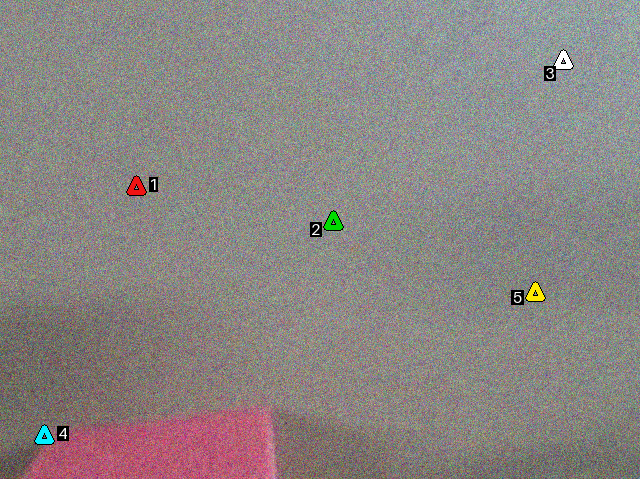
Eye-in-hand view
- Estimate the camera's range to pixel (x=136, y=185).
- approx. 20.4 centimeters
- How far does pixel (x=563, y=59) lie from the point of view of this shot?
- approx. 21.2 centimeters
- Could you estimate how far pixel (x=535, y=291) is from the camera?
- approx. 22.0 centimeters
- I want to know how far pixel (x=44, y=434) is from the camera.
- approx. 20.8 centimeters
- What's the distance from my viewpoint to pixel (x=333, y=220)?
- approx. 21.4 centimeters
